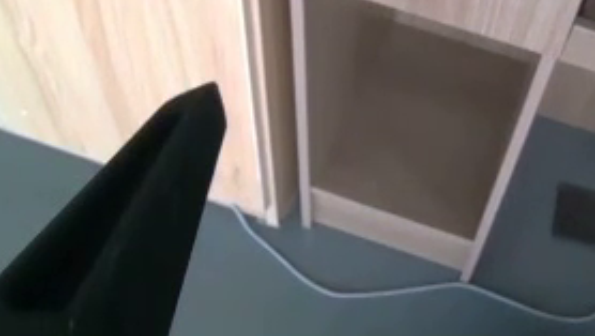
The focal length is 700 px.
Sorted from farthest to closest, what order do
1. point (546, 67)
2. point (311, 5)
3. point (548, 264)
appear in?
point (548, 264), point (311, 5), point (546, 67)

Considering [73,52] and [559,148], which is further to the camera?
[559,148]

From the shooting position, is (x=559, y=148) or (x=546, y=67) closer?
(x=546, y=67)

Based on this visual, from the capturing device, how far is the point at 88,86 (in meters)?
1.002

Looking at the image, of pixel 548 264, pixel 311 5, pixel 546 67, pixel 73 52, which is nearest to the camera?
pixel 546 67

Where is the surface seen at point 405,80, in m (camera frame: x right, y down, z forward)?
(0.181, -0.145, 1.182)

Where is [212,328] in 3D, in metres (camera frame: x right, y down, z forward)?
(-0.118, 0.236, 1.096)

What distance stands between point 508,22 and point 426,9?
82 millimetres

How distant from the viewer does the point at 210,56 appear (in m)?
0.860

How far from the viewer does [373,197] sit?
1063 mm

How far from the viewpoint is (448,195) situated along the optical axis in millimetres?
1064

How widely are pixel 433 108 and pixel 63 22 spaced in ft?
1.831

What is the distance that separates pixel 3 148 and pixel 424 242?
0.704 meters

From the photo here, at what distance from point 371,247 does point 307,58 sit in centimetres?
41.3

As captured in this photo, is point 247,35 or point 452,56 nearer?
point 247,35

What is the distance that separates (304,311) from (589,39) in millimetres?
633

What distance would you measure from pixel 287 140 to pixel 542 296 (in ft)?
1.574

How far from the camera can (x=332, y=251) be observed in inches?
45.40

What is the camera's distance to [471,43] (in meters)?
1.230

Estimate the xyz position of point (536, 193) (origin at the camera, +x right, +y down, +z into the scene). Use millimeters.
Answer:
(412, 48, 1196)

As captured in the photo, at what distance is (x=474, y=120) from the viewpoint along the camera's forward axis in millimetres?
1140

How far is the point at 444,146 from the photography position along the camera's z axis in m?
1.114

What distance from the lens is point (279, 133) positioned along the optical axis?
0.974 m
